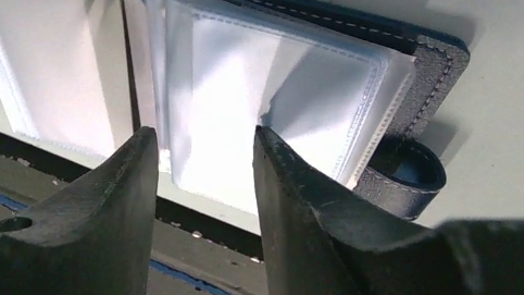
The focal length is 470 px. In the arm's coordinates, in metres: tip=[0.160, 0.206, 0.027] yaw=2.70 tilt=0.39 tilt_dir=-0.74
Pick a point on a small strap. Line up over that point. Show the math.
Small strap: pixel (403, 179)
Where the gripper would land: (215, 116)
Offset right in the image ≈ 0.062 m
Offset up in the image ≈ -0.006 m
Image right, in the arm's axes = (cos(yaw), sin(yaw)) = (cos(2.70), sin(2.70)) = (-0.904, 0.427)
Image up, in the arm's axes = (-sin(yaw), cos(yaw)) = (-0.427, -0.904)
Move = offset right * image right + offset up * image up = 0.062 * (-0.904, 0.427) + (-0.006) * (-0.427, -0.904) = (-0.053, 0.032) m
Goal = tip + move = (0.160, 0.206) + (-0.053, 0.032) = (0.107, 0.238) m
Length of the move = sqrt((-0.053)^2 + 0.032^2) = 0.062 m
Already lined up (within 0.02 m)? 0.062 >= 0.02, so no
